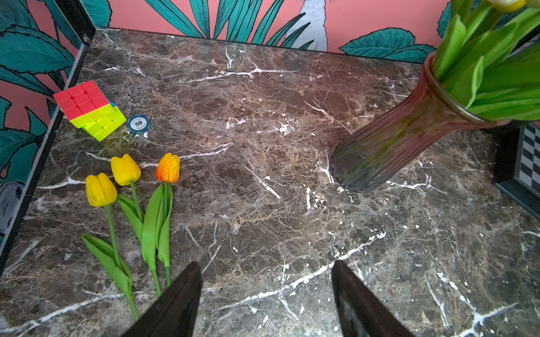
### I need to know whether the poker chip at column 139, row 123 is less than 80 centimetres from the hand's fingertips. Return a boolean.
True

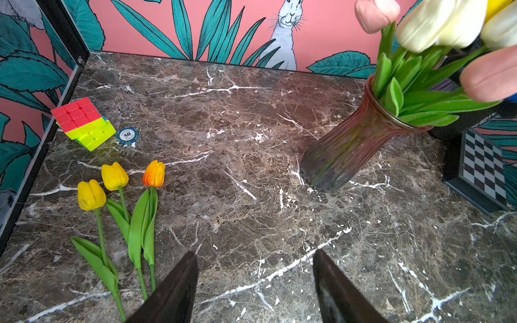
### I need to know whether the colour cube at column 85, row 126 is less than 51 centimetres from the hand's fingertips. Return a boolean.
True

